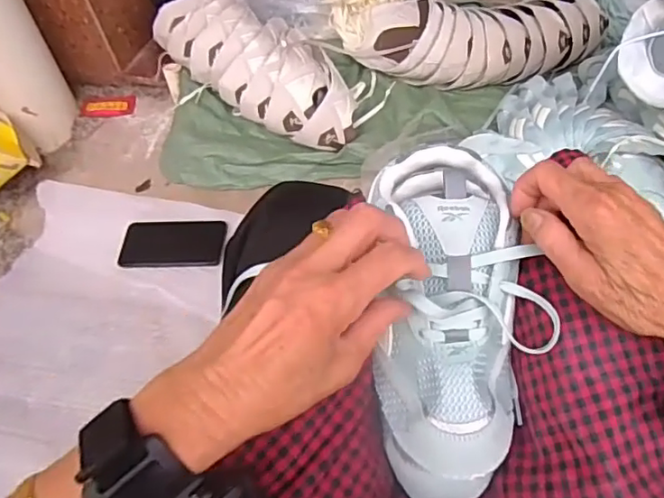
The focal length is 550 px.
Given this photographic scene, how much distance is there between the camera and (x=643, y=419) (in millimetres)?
332

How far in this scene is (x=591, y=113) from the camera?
770mm

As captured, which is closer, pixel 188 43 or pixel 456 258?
pixel 456 258

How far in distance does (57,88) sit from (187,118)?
0.238 metres

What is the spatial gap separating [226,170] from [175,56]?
228 mm

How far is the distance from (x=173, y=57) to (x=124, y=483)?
0.860 meters

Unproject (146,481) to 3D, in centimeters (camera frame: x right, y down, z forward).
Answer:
(-7.7, 9.9, 28.5)

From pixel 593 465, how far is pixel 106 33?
3.361 ft

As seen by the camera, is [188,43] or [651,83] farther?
[188,43]

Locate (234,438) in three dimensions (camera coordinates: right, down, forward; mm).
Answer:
(-43, 89, 299)

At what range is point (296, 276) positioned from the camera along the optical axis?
293mm

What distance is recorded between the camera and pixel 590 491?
0.326 meters

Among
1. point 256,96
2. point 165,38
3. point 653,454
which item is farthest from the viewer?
point 165,38

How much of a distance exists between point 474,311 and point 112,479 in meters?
0.208

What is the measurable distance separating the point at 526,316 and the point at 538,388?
0.156 feet

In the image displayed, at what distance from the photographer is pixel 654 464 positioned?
12.95 inches

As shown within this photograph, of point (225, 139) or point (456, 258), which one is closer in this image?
point (456, 258)

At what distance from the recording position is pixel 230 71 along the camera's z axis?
910mm

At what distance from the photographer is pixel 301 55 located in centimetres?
92.6

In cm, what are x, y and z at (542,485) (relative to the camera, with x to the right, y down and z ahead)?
(13.3, 14.6, 34.9)

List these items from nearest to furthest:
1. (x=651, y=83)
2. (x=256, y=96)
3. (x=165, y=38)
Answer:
(x=651, y=83) < (x=256, y=96) < (x=165, y=38)

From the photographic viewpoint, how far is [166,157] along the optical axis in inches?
39.71

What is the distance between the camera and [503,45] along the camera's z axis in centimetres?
89.8
